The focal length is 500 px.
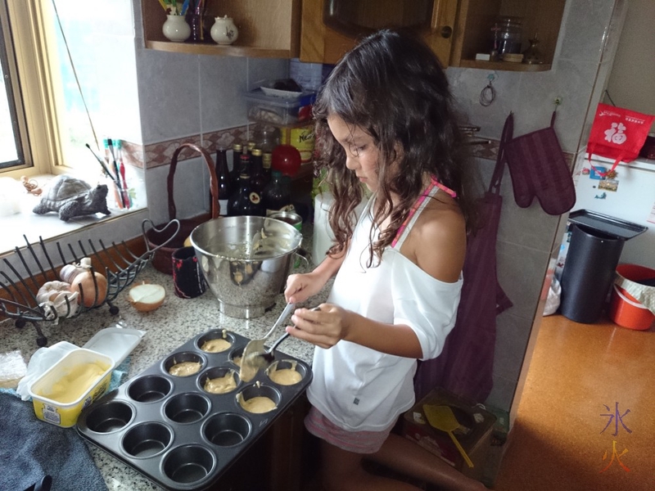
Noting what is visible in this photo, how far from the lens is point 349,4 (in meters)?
1.05

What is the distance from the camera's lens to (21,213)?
1.21 meters

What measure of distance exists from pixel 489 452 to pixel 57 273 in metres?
1.29

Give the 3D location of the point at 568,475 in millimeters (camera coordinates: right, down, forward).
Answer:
(782, 745, 1615)

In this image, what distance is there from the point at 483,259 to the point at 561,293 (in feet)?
4.68

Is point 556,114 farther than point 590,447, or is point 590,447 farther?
point 590,447

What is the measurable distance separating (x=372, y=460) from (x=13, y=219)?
41.2 inches

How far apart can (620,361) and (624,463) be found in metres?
0.67

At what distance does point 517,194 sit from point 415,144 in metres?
0.63

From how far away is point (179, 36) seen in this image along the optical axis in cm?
110

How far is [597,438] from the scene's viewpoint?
177 centimetres

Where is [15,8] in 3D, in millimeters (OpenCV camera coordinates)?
(-764, -581, 1222)

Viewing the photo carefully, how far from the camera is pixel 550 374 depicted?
2100 millimetres

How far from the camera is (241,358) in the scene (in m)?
0.92

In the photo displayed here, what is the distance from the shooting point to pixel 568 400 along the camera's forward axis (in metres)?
1.95

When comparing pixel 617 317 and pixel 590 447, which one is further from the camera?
pixel 617 317

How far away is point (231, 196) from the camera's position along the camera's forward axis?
138cm

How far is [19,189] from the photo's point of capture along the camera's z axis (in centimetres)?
125

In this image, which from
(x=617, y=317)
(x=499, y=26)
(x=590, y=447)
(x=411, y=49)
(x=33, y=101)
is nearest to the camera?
(x=411, y=49)

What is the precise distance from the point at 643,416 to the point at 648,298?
0.69 metres

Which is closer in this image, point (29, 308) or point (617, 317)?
point (29, 308)

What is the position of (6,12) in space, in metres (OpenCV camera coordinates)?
(-0.78, -0.57, 1.21)

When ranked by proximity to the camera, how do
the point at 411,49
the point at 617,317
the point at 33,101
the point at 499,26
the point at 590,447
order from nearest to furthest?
the point at 411,49, the point at 499,26, the point at 33,101, the point at 590,447, the point at 617,317
